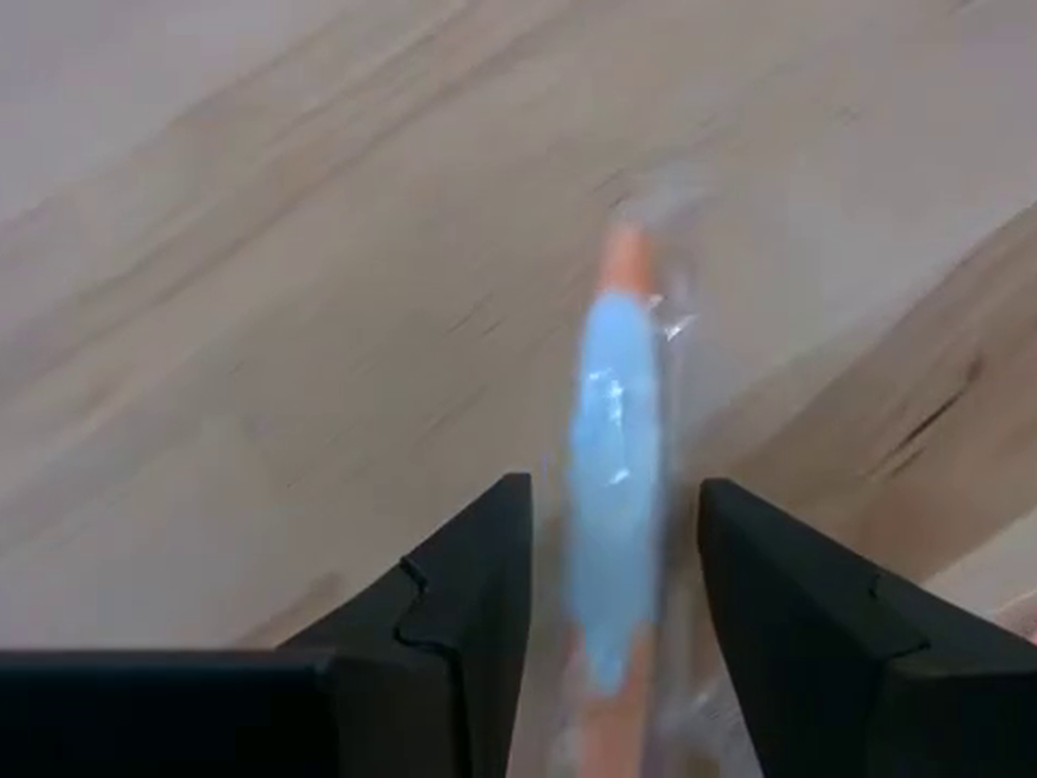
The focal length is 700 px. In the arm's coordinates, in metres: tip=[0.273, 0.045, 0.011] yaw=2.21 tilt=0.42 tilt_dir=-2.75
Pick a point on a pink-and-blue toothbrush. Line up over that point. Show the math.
Pink-and-blue toothbrush: at (612, 463)
Where the gripper would land: (609, 513)
Offset right in the picture ≈ 0.000 m
Offset up in the picture ≈ 0.007 m
Picture right, in the arm's axes = (cos(yaw), sin(yaw)) = (cos(2.21), sin(2.21)) = (-0.597, 0.803)
Picture up, in the arm's axes = (-sin(yaw), cos(yaw)) = (-0.803, -0.597)
Move = offset right × picture right + offset up × picture up = 0.000 × (-0.597, 0.803) + 0.007 × (-0.803, -0.597) = (-0.006, -0.004) m
New position = tip + move = (0.273, 0.045) + (-0.006, -0.004) = (0.267, 0.041) m
Distance to move = √((-0.006)² + (-0.004)²) = 0.007 m
Lined up already (within 0.02 m)? 0.007 < 0.02, so yes
